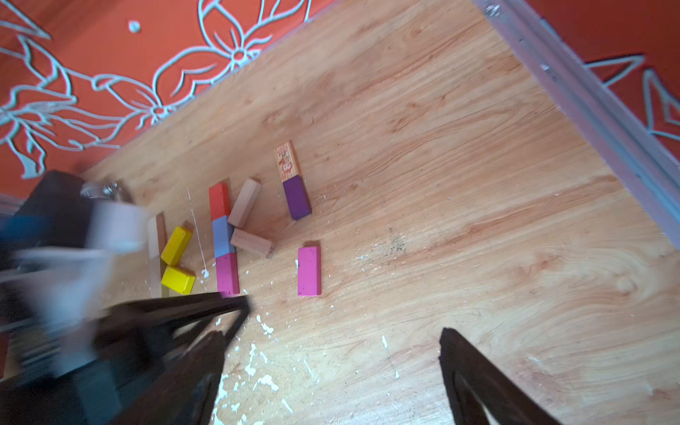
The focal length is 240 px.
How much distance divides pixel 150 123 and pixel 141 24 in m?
0.225

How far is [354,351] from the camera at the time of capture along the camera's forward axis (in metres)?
0.296

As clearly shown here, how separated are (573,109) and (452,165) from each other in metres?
0.150

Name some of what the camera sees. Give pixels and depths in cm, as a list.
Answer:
- magenta block (227, 273): 37.0 cm
- red block (218, 200): 41.5 cm
- blue block (224, 238): 39.0 cm
- purple block (298, 197): 36.3 cm

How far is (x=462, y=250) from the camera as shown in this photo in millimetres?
284

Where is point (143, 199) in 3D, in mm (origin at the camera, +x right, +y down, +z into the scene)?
(-402, -14, 505)

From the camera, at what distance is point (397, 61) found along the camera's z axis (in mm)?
380

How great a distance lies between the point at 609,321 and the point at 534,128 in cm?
20.3

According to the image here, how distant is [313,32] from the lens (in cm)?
45.9

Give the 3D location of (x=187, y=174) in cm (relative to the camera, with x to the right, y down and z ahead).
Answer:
(-29.0, -6.1, 47.7)

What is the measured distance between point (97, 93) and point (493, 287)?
77.1 cm

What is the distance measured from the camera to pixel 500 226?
10.94 inches

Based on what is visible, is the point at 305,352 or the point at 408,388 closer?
the point at 408,388

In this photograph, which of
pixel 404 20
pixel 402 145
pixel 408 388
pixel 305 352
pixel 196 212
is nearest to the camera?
pixel 408 388

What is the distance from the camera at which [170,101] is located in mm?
556

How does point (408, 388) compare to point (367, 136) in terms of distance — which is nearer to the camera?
point (408, 388)

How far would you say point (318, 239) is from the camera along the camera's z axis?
350 mm

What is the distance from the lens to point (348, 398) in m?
0.285
